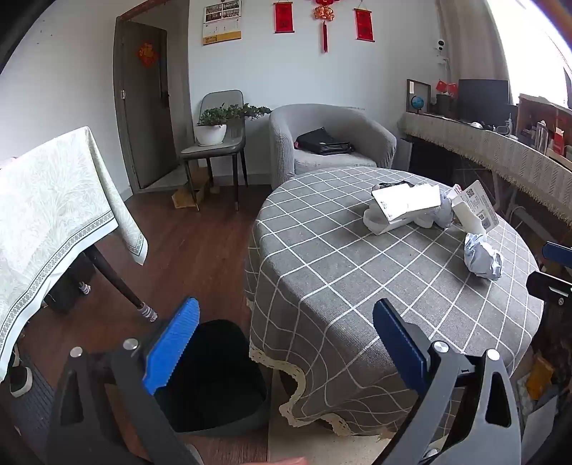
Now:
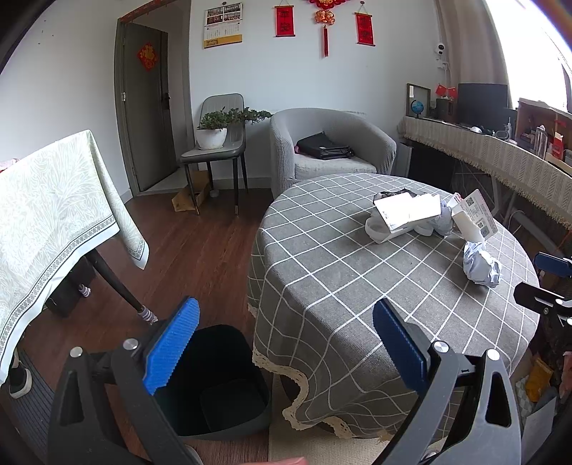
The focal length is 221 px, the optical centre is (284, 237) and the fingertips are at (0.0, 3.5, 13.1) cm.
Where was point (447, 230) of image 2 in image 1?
[447, 222]
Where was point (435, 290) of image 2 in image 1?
[436, 282]
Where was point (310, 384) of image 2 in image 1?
[307, 380]
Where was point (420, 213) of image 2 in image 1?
[419, 203]
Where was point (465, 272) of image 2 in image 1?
[466, 264]
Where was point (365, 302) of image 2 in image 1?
[363, 293]
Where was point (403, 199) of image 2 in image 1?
[401, 189]
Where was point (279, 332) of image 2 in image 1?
[274, 325]
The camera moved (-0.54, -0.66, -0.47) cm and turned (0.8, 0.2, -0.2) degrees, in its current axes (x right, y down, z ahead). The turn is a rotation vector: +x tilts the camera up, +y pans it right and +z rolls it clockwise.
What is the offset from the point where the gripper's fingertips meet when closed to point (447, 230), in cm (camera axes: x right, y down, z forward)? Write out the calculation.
In image 1: (447, 222)
Lens distortion: too large to triangulate
Depth: about 25.0 cm
Right of the camera: about 23.1 cm
Down from the camera: about -0.9 cm
Offset = (right, down, depth) - fingertips = (23.1, -0.9, 25.0) - (0.0, 3.5, 13.1) = (23.1, -4.4, 11.9) cm
Would the fingertips close on that exact spot? no
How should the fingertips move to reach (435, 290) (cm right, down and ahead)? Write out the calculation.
In image 1: (436, 282)
Lens distortion: too large to triangulate
Depth: about 18.4 cm
Right of the camera: about 15.7 cm
Down from the camera: about 5.5 cm
Offset = (right, down, depth) - fingertips = (15.7, 5.5, 18.4) - (0.0, 3.5, 13.1) = (15.7, 2.0, 5.3) cm
Would the fingertips close on that exact spot? no
